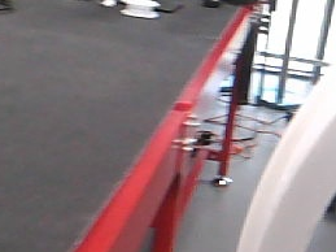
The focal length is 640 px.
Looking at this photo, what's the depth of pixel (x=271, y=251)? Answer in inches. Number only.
3.4
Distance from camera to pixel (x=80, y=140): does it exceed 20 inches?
Yep
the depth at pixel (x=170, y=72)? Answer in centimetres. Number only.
136.8
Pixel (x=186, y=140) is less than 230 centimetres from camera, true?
Yep
